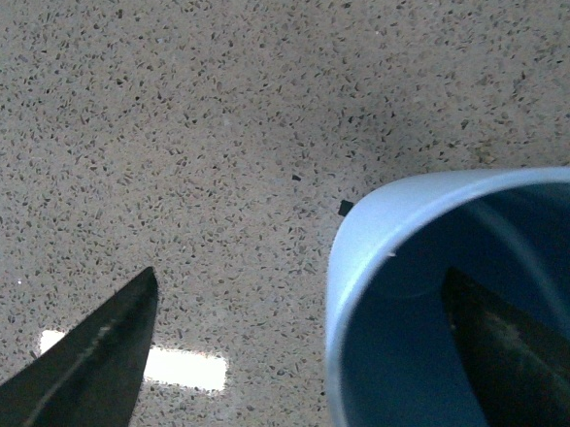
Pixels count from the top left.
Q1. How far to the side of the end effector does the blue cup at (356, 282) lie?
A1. Maybe 0.008 m right.

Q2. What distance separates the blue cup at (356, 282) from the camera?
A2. Estimated at 0.066 m.

